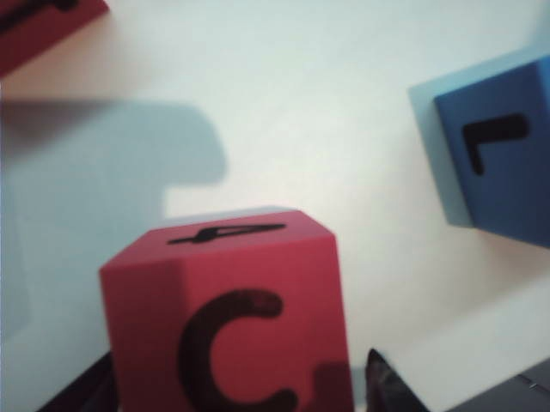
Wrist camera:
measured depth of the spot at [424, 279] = 14 cm
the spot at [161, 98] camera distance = 13 cm
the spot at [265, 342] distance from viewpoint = 9 cm
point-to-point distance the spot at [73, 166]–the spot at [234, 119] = 5 cm
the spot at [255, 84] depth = 13 cm
